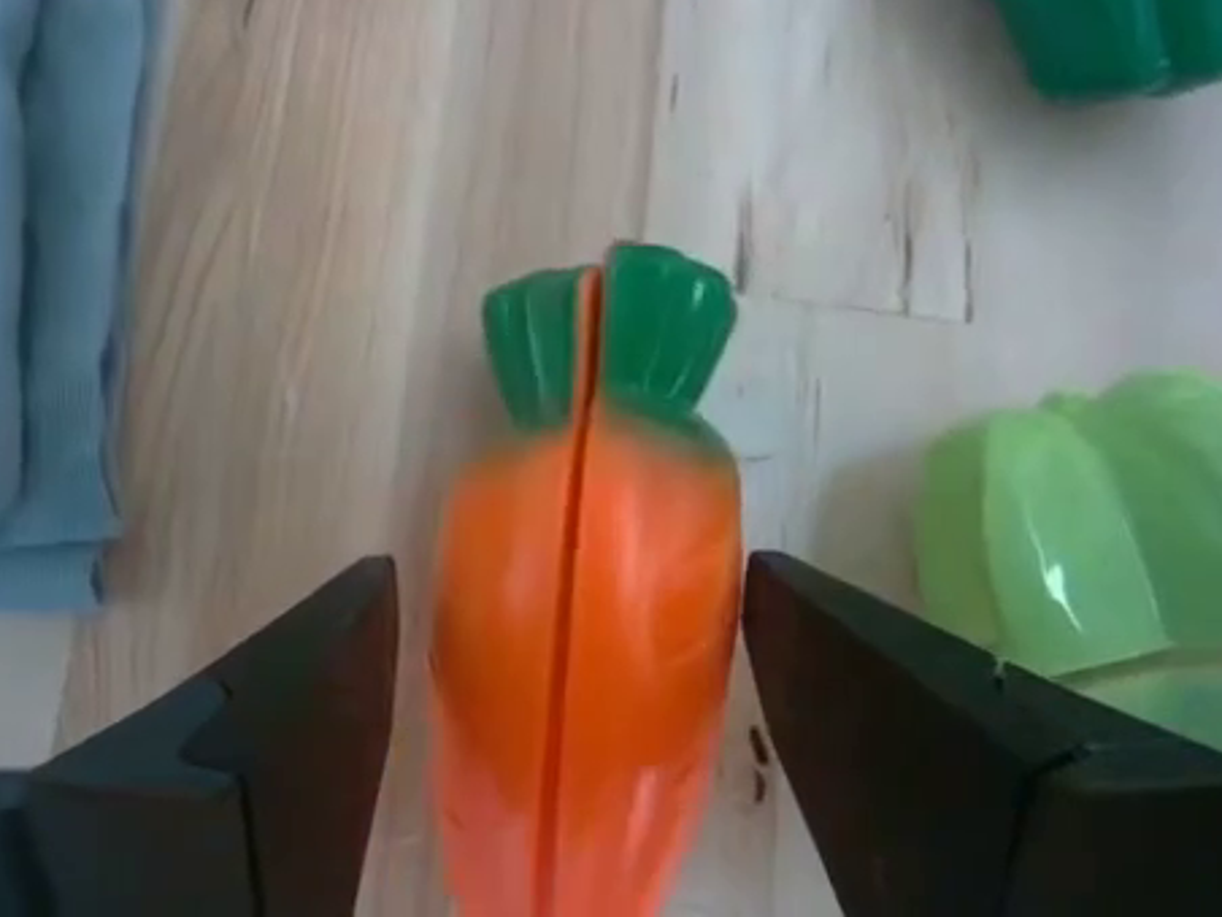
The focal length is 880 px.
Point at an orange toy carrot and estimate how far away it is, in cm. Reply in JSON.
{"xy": [590, 520], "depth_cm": 9.5}
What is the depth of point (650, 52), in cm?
14.4
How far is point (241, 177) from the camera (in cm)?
13.9
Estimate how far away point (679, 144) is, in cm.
14.2
